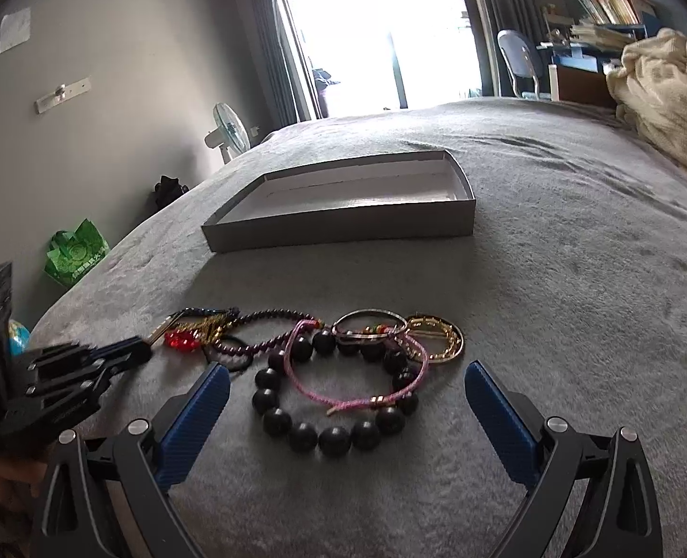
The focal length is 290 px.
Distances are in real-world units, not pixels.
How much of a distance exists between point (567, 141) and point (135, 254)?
36.70 inches

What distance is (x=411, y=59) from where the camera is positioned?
210.1cm

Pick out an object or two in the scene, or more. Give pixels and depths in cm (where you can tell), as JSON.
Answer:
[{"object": "black bead bracelet", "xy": [334, 437]}, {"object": "fan", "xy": [227, 135], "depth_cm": 165.7}, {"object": "pink cord", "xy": [364, 402]}, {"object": "green bag", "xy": [77, 256]}, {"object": "gold bangle", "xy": [436, 344]}, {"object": "metal bangle", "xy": [370, 327]}]

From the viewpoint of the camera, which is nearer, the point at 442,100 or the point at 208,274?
the point at 208,274

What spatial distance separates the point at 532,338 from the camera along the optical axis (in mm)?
152

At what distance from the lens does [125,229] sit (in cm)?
127.2

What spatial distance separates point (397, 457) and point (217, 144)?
2090mm

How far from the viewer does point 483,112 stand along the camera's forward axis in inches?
30.38

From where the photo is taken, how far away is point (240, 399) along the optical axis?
0.148 m

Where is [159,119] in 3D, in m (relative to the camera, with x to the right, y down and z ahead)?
(-1.156, -1.011, 1.364)

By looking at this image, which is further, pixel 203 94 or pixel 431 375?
pixel 203 94

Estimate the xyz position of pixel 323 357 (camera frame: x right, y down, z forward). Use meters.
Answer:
(-0.013, 0.048, 0.175)

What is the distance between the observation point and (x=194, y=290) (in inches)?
10.67

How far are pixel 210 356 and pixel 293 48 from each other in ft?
9.474

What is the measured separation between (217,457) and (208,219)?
28.7cm

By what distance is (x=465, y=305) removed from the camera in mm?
189

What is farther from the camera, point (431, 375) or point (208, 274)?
point (208, 274)

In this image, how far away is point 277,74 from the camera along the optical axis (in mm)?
2107
